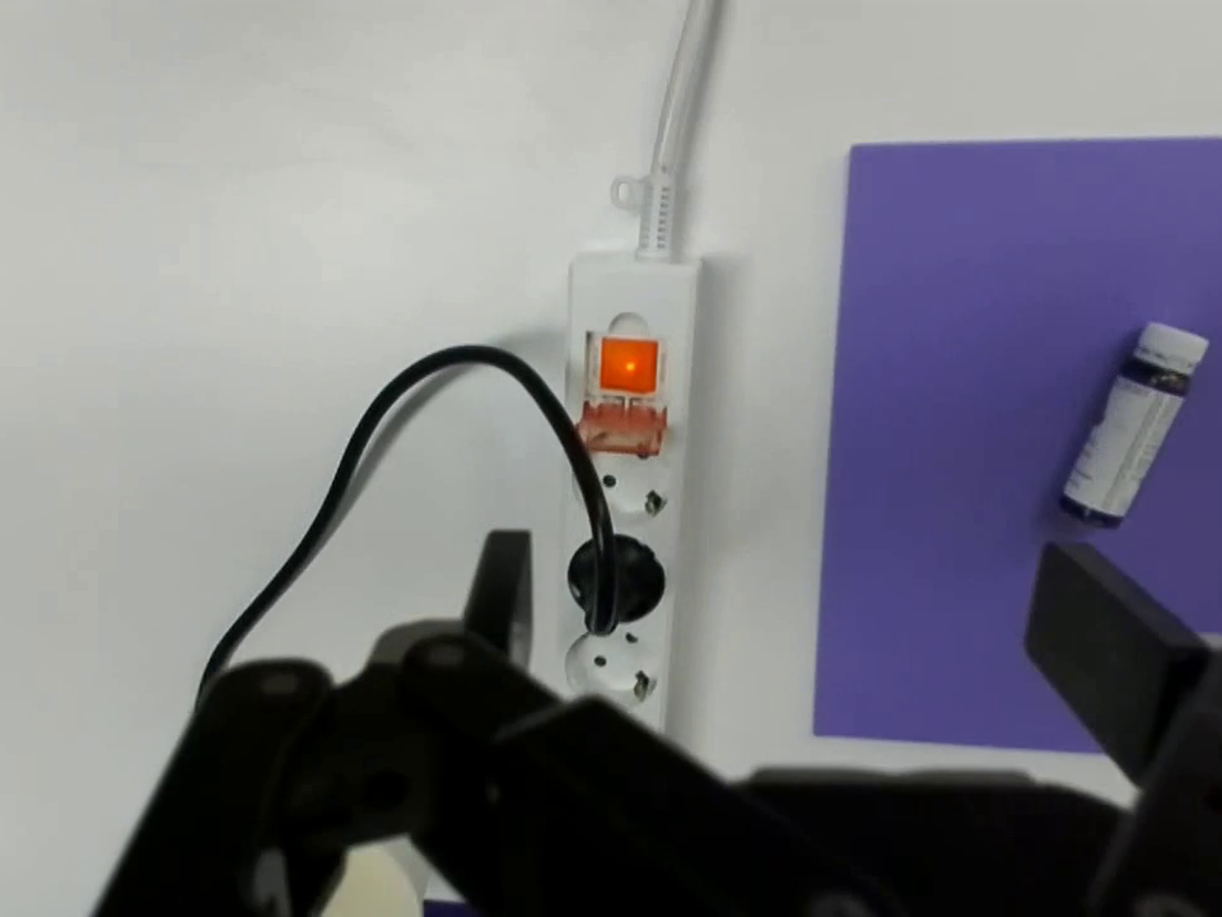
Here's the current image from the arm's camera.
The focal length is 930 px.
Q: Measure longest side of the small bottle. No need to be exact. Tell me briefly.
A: From one end to the other, the small bottle is roughly 0.08 meters.
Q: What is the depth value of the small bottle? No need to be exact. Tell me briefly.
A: The small bottle is at a depth of 0.35 meters.
